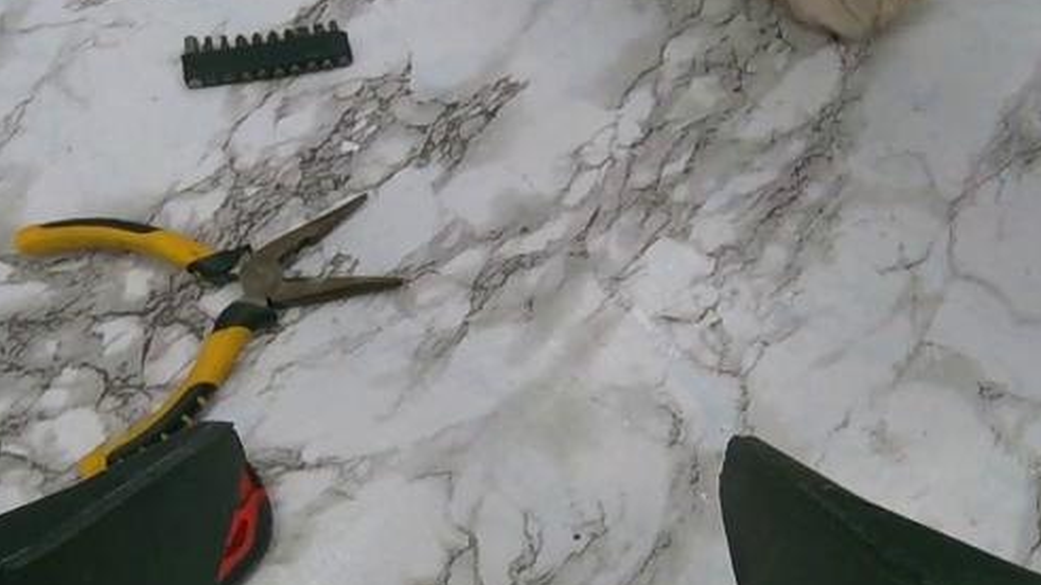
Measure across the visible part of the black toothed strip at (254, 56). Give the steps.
Actual size ~ 7.7 cm
Edges: (183, 64), (350, 47)
Apparent size = sqrt((350 - 183)**2 + (64 - 47)**2) = 168 px
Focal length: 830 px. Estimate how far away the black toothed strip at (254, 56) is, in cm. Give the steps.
Depth = focal length * actual size / apparent size = 830 * 7.7 / 168 = 38.0 cm
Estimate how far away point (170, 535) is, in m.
0.12
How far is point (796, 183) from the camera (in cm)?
40.3
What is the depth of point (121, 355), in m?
0.35
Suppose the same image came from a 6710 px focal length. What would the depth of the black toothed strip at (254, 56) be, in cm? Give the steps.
Depth = focal length * actual size / apparent size = 6710 * 7.7 / 168 = 307.5 cm
